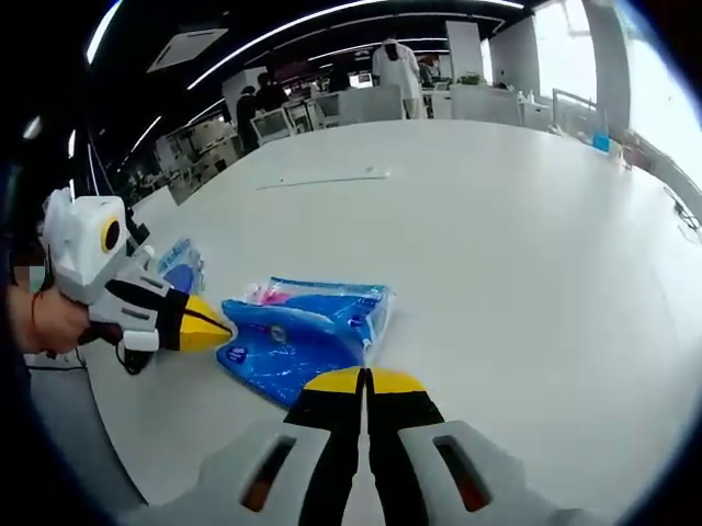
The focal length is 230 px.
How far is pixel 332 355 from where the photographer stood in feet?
0.498

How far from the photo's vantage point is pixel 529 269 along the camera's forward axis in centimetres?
18.6

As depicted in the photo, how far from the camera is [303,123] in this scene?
2.974 m

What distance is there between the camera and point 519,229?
22.7 cm

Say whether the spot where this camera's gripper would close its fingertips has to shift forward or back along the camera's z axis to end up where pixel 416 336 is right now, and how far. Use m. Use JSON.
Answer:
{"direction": "forward", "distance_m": 0.040}

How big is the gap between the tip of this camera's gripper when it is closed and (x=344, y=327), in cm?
3.5

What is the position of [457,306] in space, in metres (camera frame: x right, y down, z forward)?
(0.081, 0.032, 0.178)

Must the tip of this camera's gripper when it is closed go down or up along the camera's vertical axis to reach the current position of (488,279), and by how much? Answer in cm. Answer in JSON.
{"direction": "up", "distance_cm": 4.4}

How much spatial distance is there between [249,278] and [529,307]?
0.292m

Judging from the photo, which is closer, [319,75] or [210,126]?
[319,75]

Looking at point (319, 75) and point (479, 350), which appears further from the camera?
point (319, 75)

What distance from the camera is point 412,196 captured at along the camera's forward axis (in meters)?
0.313

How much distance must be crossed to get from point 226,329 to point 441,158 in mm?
456

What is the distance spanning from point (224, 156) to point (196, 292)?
457.3cm

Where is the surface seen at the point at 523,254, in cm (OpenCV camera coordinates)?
(17.2, -1.3, 20.0)

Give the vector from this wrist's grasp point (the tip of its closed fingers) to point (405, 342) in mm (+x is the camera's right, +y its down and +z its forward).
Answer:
(22, 1, 38)

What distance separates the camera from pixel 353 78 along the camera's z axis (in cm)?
236.9

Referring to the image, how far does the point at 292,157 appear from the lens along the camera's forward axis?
616 millimetres

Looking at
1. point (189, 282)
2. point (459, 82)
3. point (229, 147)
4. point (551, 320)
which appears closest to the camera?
point (551, 320)

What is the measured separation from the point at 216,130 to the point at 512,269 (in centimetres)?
586.8

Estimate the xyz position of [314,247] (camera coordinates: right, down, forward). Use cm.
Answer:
(-5.4, -2.4, 27.0)

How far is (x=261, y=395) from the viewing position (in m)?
0.151

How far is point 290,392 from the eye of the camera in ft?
0.463

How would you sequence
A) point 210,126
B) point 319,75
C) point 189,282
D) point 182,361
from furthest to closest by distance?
point 210,126 → point 319,75 → point 189,282 → point 182,361

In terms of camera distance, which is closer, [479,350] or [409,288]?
[479,350]

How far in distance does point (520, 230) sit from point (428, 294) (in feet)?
0.496

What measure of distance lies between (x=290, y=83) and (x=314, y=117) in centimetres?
76.8
